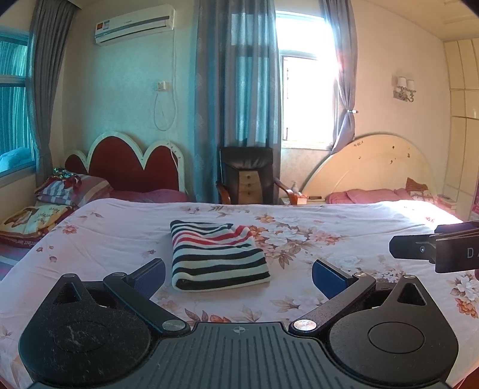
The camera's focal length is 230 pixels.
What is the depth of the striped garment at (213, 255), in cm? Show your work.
True size ≈ 20.5 cm
Opposite edges: (172, 256), (264, 254)
Apparent size = √((264 − 172)² + (256 − 254)²) = 92 px
Depth = focal length × true size / apparent size = 230 × 20.5 / 92 = 51.2 cm
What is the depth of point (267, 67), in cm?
164.9
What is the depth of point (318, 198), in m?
2.128
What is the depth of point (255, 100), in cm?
175.2
